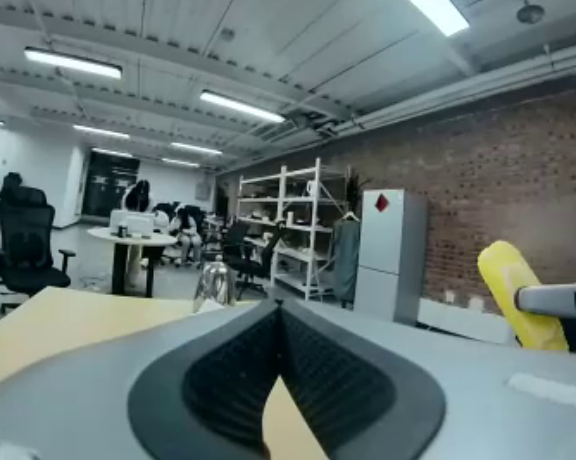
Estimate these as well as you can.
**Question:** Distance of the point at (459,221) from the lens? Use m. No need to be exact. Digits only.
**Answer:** 2.48

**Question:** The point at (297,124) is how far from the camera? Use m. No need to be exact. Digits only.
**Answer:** 3.82

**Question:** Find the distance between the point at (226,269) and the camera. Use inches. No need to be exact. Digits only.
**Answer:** 37

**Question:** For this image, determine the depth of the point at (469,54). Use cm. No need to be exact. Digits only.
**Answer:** 190

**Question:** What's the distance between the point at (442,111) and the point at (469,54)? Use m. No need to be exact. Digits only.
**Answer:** 0.74

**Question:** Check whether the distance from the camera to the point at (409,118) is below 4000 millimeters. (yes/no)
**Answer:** Yes

